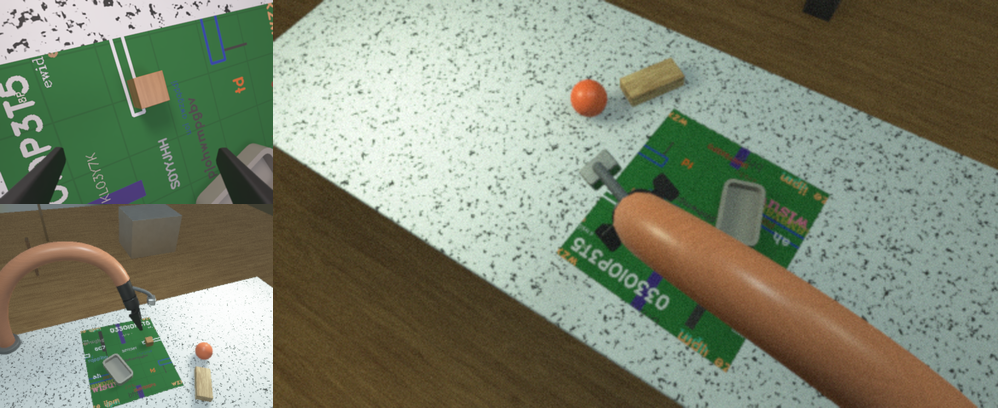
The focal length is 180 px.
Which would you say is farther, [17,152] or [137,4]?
[137,4]

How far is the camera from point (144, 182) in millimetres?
186

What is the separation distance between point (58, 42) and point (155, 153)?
145 mm

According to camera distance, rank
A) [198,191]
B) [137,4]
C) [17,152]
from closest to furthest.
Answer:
1. [17,152]
2. [137,4]
3. [198,191]

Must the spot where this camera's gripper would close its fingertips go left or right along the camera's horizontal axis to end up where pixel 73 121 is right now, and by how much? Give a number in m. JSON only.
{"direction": "left", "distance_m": 0.060}

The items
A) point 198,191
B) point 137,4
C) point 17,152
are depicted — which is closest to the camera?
point 17,152

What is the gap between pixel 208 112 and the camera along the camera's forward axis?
20.3 cm

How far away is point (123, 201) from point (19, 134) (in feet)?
0.389

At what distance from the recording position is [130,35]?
17.7 centimetres

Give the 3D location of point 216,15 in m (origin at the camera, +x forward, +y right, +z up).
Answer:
(0.201, 0.091, 0.098)

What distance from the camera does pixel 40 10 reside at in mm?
155

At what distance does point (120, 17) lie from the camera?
0.174 meters

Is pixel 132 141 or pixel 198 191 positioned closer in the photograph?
pixel 132 141

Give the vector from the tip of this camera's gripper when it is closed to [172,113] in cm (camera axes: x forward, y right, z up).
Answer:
(9.8, 3.7, 1.6)

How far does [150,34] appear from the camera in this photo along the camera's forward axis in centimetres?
18.2

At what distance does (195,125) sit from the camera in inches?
7.86

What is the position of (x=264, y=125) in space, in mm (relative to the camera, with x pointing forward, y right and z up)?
(226, 163, -30)

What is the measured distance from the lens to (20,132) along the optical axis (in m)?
0.155

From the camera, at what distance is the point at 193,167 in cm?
20.1

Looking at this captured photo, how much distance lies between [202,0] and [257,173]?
0.715 feet

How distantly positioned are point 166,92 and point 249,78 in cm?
12.6

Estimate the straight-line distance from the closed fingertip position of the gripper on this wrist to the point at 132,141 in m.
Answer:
0.089

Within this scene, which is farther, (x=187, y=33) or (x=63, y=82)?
(x=187, y=33)

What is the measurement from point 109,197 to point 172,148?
0.081 meters

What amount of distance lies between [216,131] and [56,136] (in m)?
0.173

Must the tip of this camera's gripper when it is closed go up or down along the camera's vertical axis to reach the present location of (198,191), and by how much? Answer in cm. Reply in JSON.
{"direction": "down", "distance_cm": 7.5}

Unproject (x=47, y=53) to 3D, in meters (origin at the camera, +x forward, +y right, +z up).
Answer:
(0.158, -0.079, 0.043)
